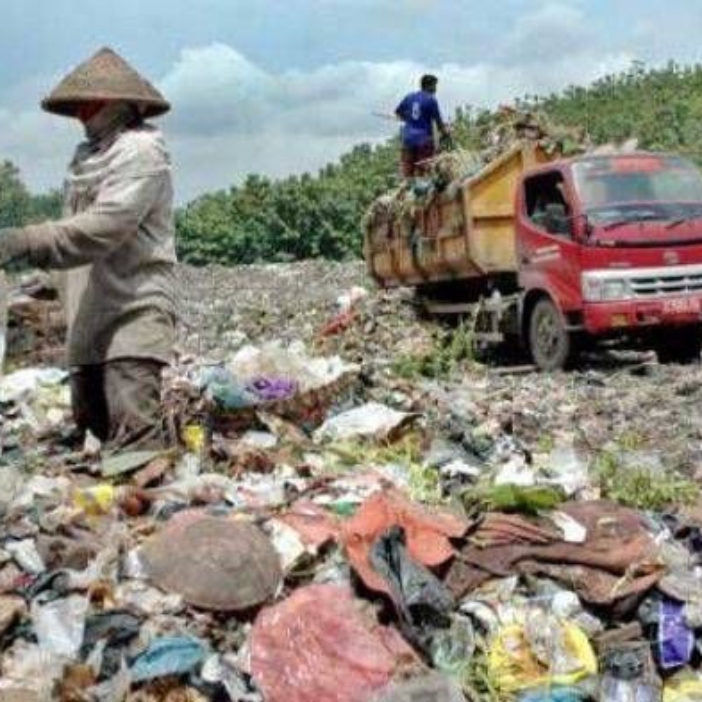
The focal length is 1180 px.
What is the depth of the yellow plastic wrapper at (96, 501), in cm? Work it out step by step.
Edges: (71, 499), (116, 499)
Actual span ~ 17.3 cm
Span in pixels = 116 - 71 = 45 px
Depth = focal length * actual span / span in pixels = 1180 * 17.3 / 45 = 453.6 cm
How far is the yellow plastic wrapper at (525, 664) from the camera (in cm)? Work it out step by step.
Edges: (484, 664), (593, 648)
Actual span ~ 34.1 cm
Span in pixels = sqrt((593 - 484)**2 + (664 - 648)**2) = 110 px
Depth = focal length * actual span / span in pixels = 1180 * 34.1 / 110 = 365.8 cm
